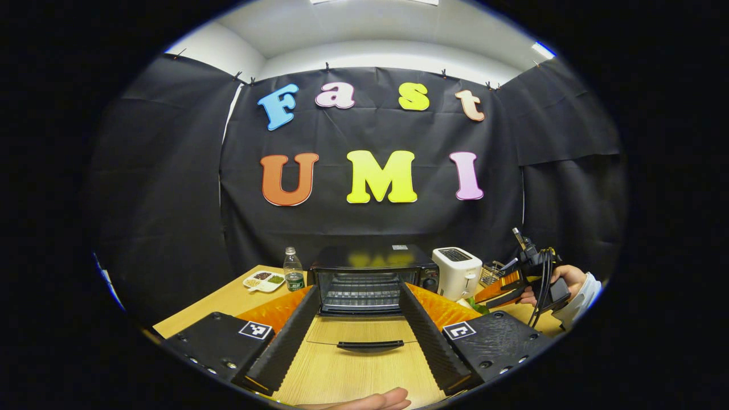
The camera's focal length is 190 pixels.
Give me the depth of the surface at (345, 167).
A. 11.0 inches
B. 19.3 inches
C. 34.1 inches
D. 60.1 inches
C
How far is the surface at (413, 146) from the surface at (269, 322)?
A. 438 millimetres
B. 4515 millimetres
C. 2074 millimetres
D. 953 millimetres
D
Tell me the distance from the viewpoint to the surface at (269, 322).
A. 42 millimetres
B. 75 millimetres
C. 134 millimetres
B
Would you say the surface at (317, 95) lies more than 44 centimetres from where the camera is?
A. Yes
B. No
A
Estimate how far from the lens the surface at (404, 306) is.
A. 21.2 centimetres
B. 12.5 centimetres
B
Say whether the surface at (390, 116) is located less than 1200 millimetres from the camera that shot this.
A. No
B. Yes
B
